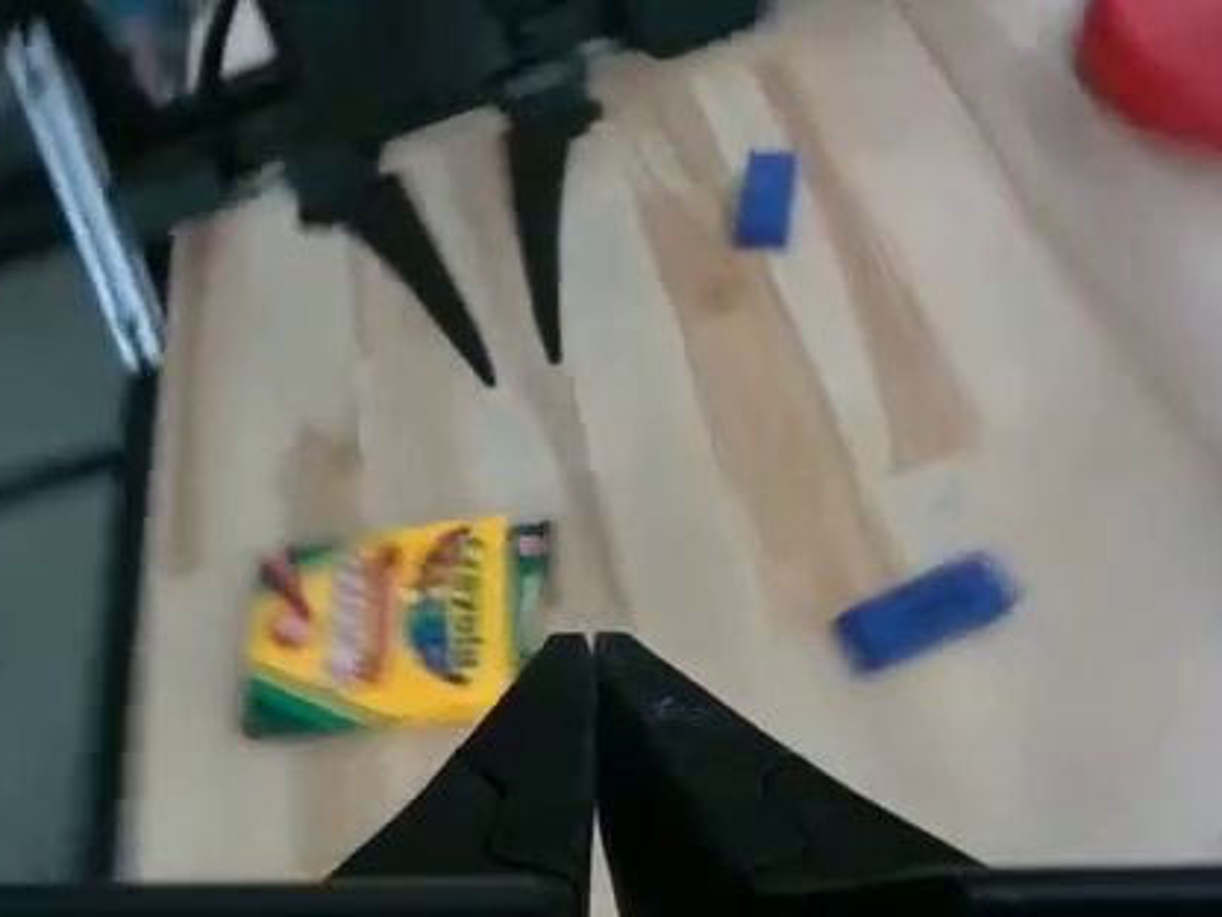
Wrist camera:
If the small purple-blue eraser block at <953, 598> slid sideways at a constant speed, which way, left or right, would get it out of the photo later?
(a) left
(b) right
Answer: a
If you pull the small purple-blue eraser block at <953, 598> toward the centre of the photo, on which side of it are you, right or left?
(a) right
(b) left
Answer: b
